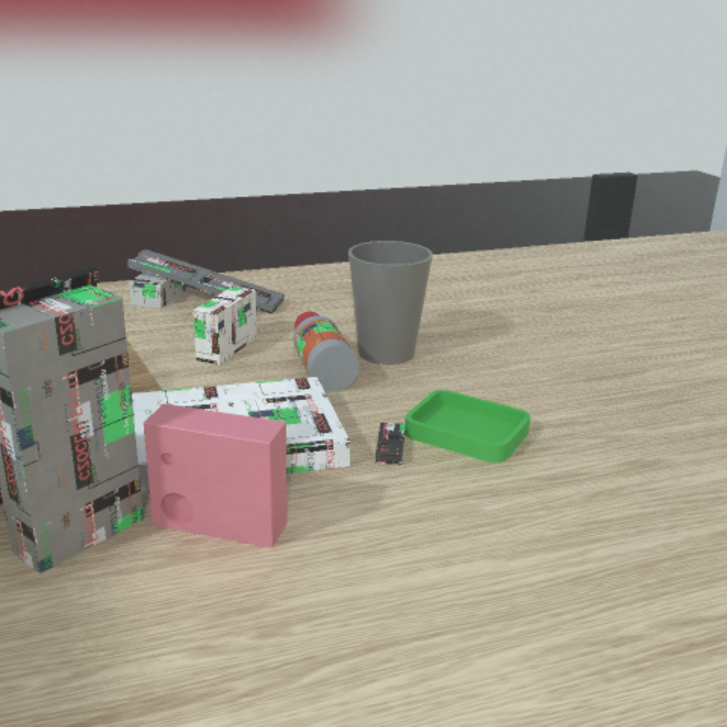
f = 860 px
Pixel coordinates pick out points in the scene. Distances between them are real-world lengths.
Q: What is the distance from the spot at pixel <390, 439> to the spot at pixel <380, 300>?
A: 172 millimeters
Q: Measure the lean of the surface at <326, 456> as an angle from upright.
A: 0 deg
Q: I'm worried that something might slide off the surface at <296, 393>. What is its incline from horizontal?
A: 0 deg
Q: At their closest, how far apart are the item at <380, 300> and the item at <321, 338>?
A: 19 millimeters
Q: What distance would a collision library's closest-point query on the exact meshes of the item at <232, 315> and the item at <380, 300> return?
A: 104 millimeters
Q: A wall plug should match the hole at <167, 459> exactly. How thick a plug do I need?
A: 10 millimeters
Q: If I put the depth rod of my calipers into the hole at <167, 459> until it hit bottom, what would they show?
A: 4 millimeters
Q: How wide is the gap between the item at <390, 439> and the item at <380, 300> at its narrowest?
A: 136 millimeters
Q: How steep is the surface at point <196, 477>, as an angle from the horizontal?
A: 90 deg
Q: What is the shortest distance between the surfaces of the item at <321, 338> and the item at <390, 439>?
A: 84 millimeters
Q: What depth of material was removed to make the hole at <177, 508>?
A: 6 millimeters
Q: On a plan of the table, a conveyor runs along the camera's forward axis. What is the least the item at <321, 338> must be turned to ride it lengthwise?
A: 17 deg
